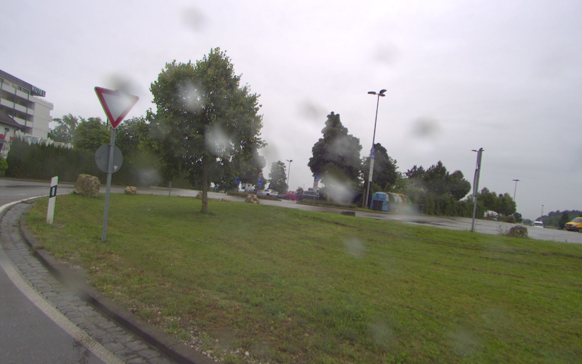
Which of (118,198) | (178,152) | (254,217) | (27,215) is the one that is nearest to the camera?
(27,215)

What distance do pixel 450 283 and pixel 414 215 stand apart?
26132 mm

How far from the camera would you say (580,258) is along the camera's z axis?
8.97 metres

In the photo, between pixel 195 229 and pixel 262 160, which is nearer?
pixel 195 229

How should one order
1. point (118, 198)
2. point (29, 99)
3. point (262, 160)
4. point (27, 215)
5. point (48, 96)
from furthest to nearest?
1. point (29, 99)
2. point (262, 160)
3. point (118, 198)
4. point (27, 215)
5. point (48, 96)

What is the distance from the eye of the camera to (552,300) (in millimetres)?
5925

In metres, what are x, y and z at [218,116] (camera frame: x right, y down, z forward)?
(-2.48, -2.14, 11.70)

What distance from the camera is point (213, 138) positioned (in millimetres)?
11071

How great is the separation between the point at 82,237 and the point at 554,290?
30.6 feet

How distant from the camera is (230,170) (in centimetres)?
1144

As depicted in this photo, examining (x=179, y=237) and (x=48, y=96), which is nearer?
(x=48, y=96)

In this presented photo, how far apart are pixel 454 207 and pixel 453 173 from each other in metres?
6.07

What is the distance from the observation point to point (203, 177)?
44.1ft

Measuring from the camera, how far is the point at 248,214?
503 inches

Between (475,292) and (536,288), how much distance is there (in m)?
1.59

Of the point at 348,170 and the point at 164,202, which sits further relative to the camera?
the point at 348,170

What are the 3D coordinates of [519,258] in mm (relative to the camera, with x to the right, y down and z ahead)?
(5760, 1860, 8745)

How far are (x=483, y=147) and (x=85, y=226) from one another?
40.3 feet

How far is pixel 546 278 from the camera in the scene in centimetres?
730

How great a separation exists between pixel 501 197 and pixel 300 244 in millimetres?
66730

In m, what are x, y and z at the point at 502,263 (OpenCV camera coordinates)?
(5.00, 1.87, 8.19)

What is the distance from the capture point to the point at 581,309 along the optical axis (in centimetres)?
563

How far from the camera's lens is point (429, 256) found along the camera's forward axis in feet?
27.9
